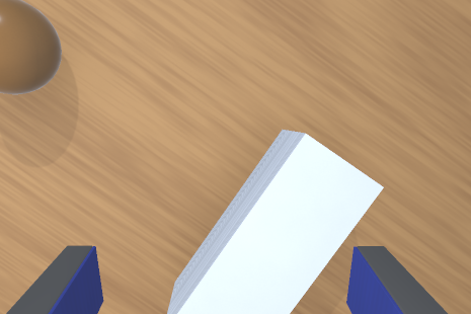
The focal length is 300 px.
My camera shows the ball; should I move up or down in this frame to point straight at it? Up
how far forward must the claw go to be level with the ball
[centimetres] 7.5 cm
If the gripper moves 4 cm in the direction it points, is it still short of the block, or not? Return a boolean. True
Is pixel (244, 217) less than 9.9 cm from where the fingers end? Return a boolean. True
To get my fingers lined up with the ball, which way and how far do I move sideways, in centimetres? Left by 11.4 cm
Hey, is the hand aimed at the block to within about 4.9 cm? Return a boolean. True
